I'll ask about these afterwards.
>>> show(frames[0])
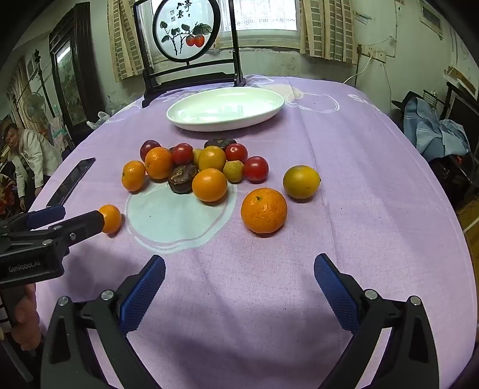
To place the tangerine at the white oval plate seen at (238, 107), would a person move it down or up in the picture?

up

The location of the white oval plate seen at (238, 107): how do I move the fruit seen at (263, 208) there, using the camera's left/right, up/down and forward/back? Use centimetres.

left by 2.4 cm, up by 22.8 cm, forward by 22.8 cm

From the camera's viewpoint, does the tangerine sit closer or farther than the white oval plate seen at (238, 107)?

closer

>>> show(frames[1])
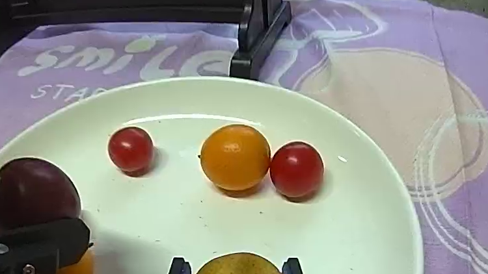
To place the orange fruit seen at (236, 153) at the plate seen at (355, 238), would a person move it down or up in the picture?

down

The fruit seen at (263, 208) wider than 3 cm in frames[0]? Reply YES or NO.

YES

